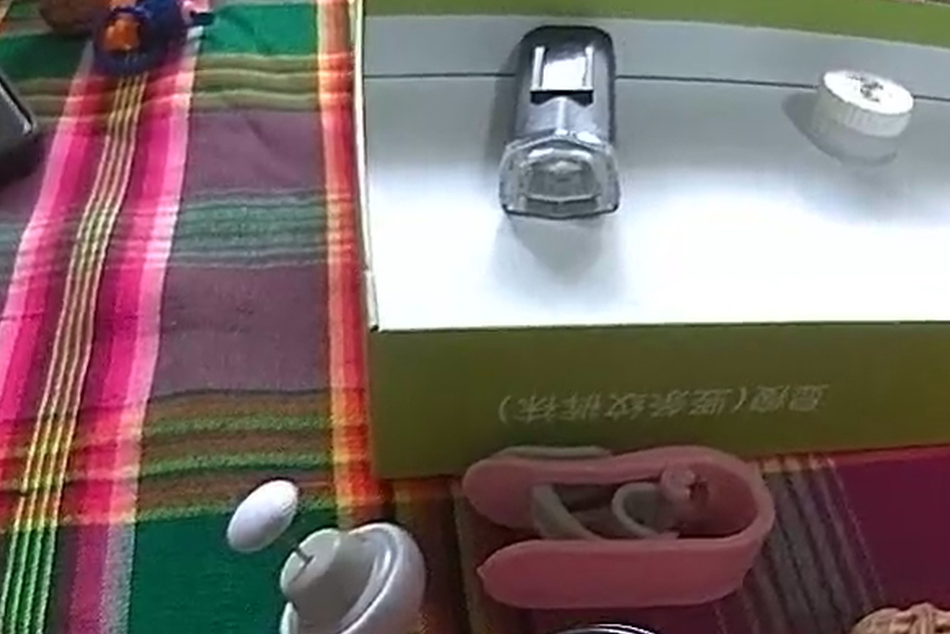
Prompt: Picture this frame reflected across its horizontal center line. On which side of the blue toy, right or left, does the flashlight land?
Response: right

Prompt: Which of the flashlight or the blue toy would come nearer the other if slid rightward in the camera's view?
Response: the blue toy

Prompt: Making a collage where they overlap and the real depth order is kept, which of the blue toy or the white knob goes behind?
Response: the blue toy

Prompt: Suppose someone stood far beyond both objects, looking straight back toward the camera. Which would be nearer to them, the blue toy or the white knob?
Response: the blue toy

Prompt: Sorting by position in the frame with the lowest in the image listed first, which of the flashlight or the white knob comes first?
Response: the white knob

